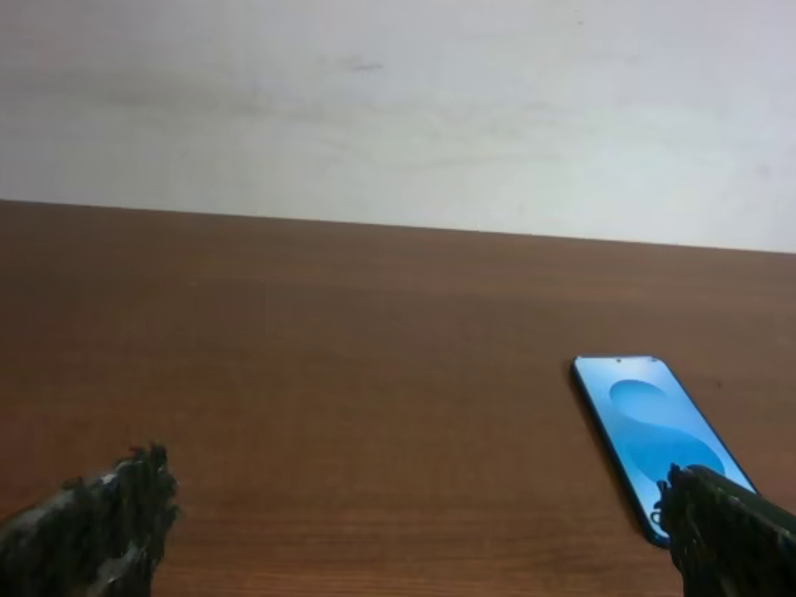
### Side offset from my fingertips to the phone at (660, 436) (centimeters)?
Right 15.0 centimeters.

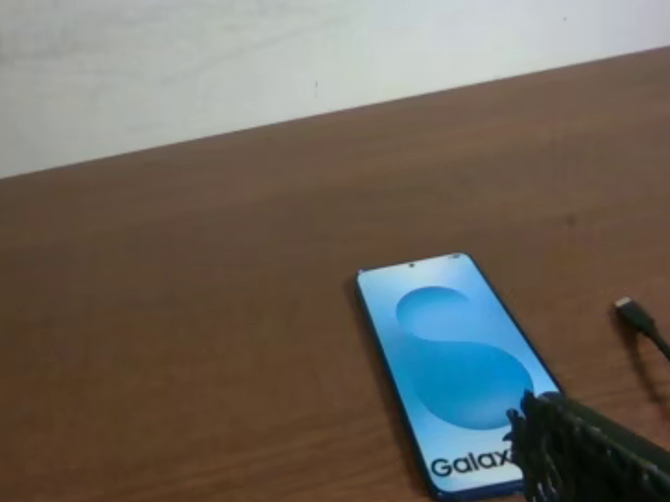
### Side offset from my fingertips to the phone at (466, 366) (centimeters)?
Right 10.9 centimeters.

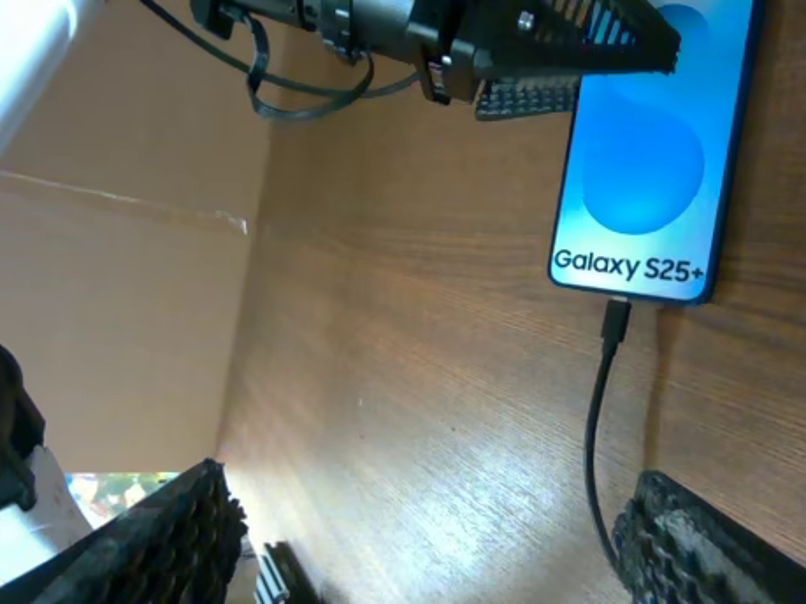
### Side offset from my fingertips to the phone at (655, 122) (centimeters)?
Right 10.1 centimeters.

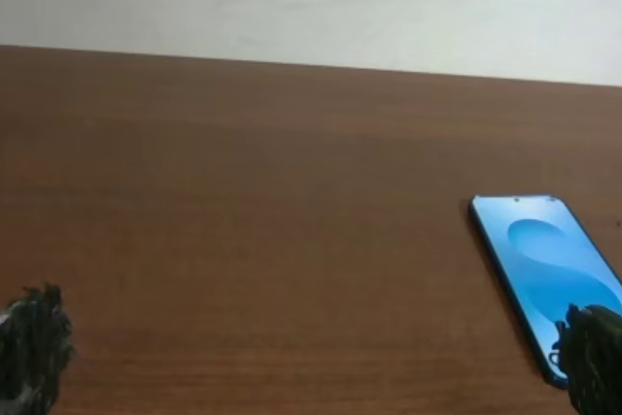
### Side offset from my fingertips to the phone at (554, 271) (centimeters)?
Right 14.9 centimeters.

